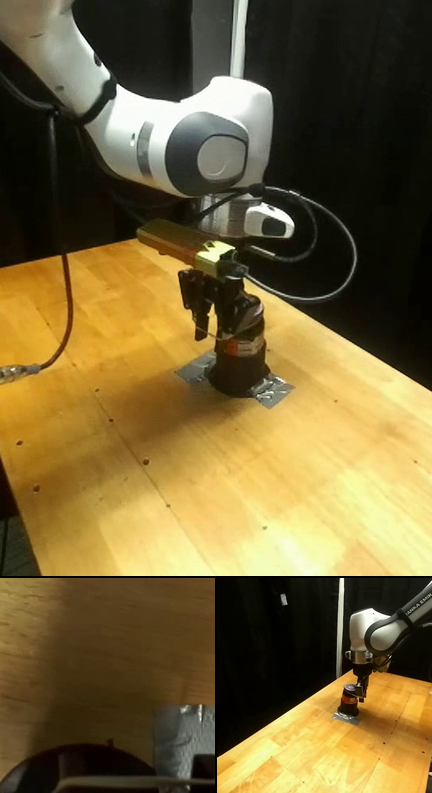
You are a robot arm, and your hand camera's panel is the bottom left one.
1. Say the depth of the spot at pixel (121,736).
25.9 cm.
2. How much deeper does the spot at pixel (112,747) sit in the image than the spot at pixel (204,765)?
9.6 cm.
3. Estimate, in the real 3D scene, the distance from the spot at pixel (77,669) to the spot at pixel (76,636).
1.6 cm.
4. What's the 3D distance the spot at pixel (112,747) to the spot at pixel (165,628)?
6.3 cm.
